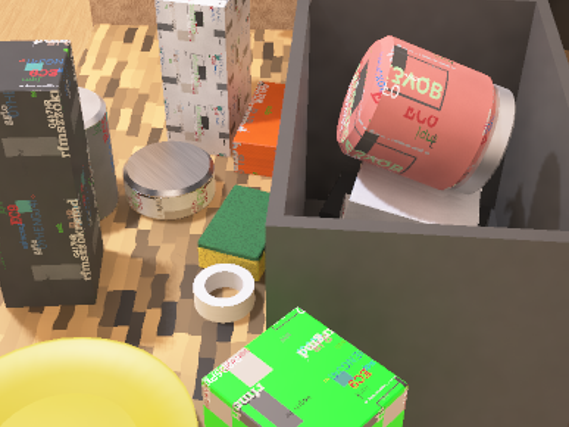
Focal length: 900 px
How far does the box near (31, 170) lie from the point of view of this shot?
about 0.66 metres

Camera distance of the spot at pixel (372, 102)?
about 0.57 metres

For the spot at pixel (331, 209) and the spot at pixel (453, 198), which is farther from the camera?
the spot at pixel (331, 209)

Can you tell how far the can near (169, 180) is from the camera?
about 0.83 metres

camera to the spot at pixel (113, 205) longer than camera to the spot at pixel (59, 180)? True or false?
true

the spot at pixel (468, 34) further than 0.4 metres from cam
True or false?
true

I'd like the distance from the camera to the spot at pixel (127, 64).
about 1.05 metres

